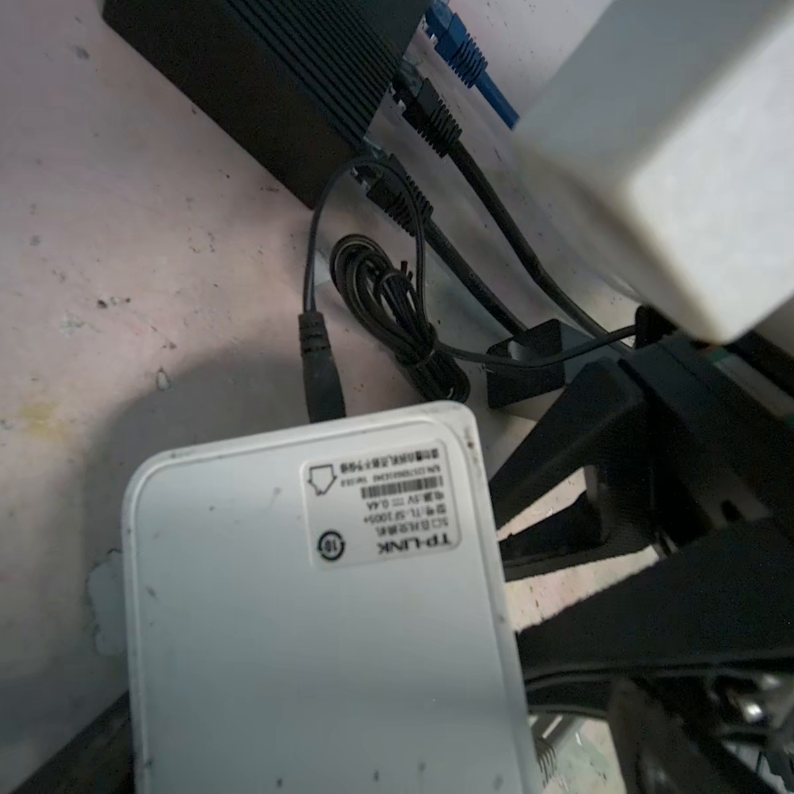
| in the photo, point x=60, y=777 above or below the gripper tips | Below. |
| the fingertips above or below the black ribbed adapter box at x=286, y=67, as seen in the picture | Below. |
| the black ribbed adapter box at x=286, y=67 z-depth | 0.114 metres. |
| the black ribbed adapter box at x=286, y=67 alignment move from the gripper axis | Left by 0.024 metres, up by 0.115 metres. |
